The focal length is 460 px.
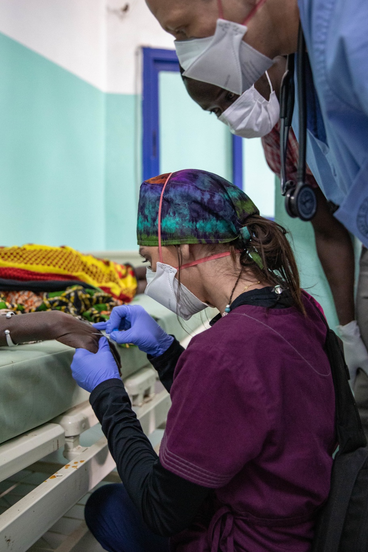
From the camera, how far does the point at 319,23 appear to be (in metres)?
0.63

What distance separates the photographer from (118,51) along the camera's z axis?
153 inches

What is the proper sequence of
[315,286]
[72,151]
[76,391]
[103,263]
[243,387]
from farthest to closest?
[72,151] > [103,263] > [315,286] > [76,391] > [243,387]

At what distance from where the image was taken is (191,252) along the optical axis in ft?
3.17

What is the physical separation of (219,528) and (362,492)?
9.8 inches

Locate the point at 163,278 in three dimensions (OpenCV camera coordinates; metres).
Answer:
(-0.05, 0.00, 1.01)

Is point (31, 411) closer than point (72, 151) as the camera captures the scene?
Yes

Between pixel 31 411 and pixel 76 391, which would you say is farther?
pixel 76 391

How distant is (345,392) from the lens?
857 millimetres

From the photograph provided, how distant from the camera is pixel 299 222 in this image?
175cm

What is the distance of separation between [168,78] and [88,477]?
3.53 meters

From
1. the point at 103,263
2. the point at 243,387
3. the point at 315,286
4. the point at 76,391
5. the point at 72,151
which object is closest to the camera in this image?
the point at 243,387

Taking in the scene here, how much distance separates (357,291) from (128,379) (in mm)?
810

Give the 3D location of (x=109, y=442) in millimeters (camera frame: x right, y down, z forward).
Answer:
(-142, 316, 878)

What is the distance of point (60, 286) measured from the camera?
5.60ft

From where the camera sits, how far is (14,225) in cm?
280

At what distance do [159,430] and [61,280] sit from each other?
2.96ft

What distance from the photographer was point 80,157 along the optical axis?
139 inches

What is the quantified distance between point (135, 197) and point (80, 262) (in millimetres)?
1925

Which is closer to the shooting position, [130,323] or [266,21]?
[266,21]

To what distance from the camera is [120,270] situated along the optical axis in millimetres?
2415

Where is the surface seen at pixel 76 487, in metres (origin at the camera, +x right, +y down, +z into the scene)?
(-0.25, 0.49, 1.07)

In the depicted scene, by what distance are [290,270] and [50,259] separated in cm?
124
